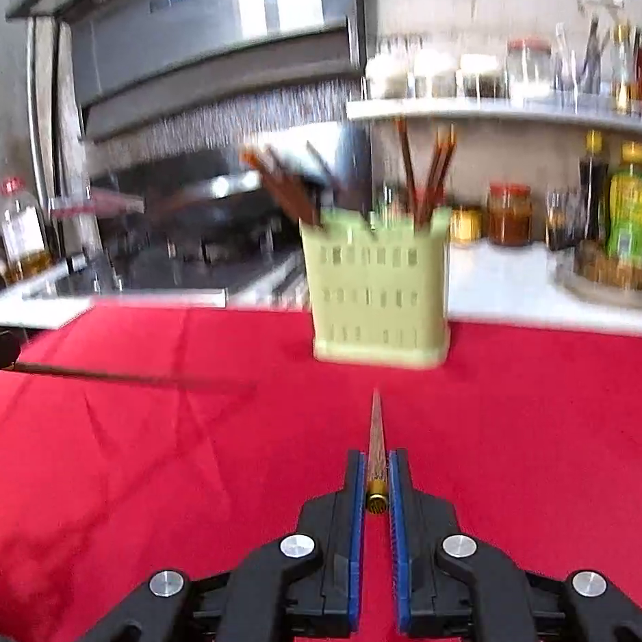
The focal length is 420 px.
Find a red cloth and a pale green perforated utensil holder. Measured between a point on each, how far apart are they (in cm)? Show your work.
Red cloth: at (626, 458), depth: about 27.7 cm
Pale green perforated utensil holder: at (375, 285), depth: about 39.5 cm
Offset across the image: about 24.3 cm
Depth offset = 39.5 - 27.7 = 11.8 cm
Total distance = sqrt(offset across the image^2 + depth offset^2) = sqrt(24.3^2 + 11.8^2) = 27.0 cm
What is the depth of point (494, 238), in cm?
81.1
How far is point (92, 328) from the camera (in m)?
0.56
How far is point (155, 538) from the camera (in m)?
0.24
